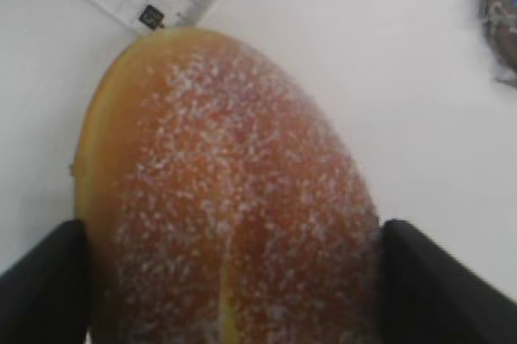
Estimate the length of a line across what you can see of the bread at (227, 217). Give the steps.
Actual size ≈ 5.7 cm
Edge pixels: (83, 221), (374, 213)
Size in pixels = √((374 - 83)² + (221 - 213)²) = 291 px
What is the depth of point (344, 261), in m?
0.100
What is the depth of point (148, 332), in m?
0.097
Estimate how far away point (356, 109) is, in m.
0.150
